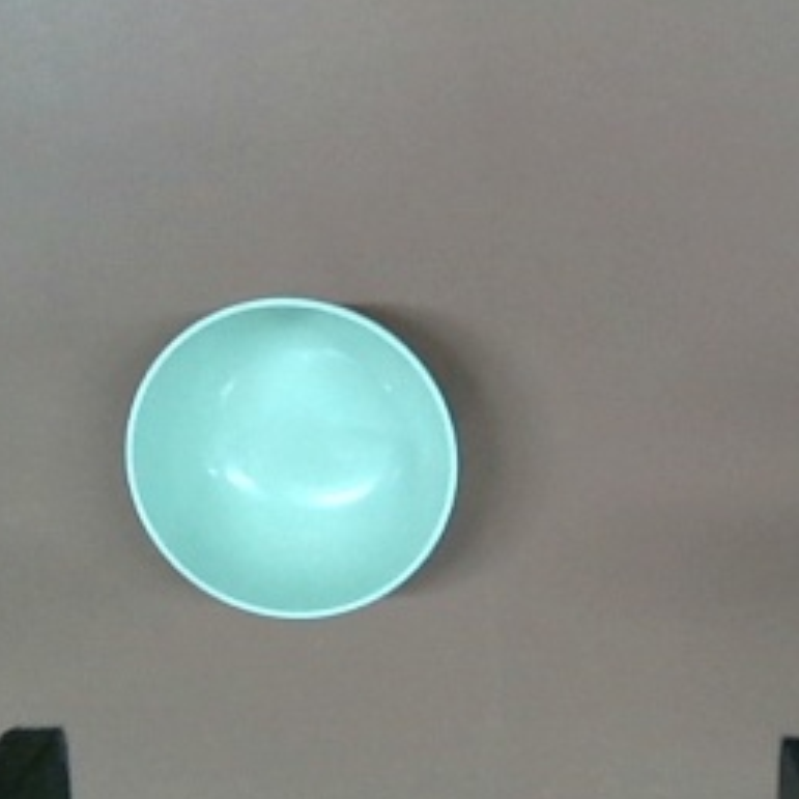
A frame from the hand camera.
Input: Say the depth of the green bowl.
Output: 53.7 cm.
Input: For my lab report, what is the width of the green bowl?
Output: 13.7 cm.
